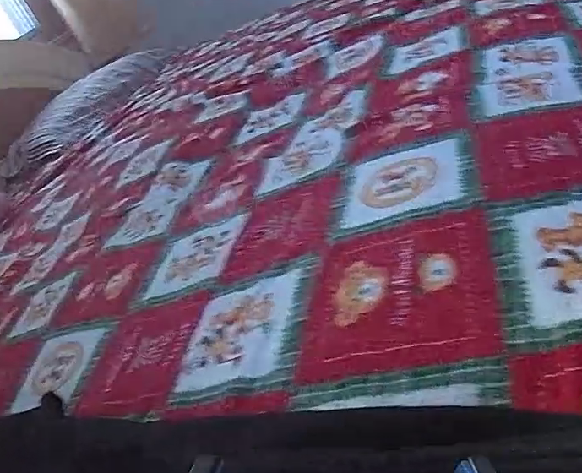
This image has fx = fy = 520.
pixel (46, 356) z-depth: 37.8 cm
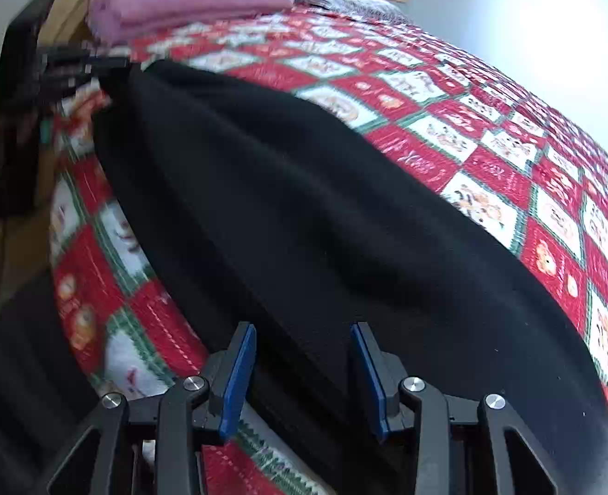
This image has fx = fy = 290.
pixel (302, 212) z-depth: 14.7 cm
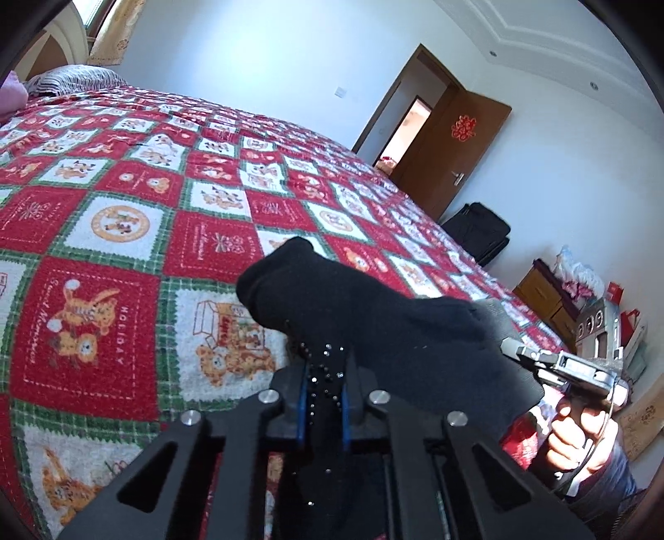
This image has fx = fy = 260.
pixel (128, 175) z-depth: 19.6 cm
